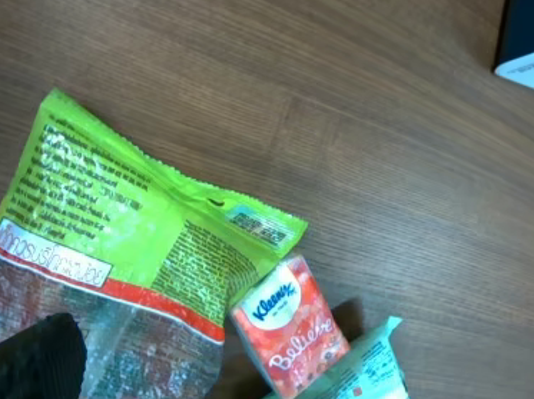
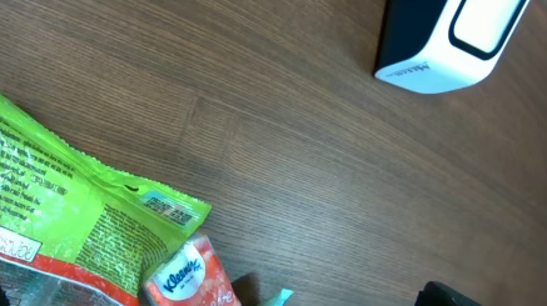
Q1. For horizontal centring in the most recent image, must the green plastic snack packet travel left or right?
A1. Right.

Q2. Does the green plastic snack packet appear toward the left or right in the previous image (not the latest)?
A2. Left.

